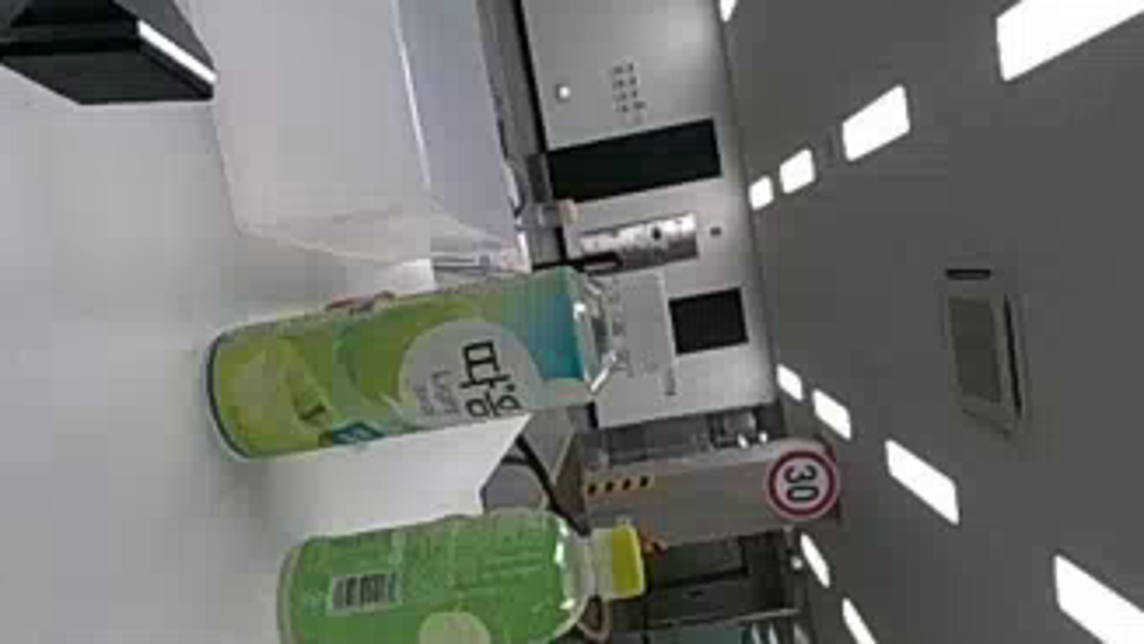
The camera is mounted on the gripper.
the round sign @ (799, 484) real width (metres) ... 0.4
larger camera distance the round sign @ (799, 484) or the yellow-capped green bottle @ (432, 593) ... round sign
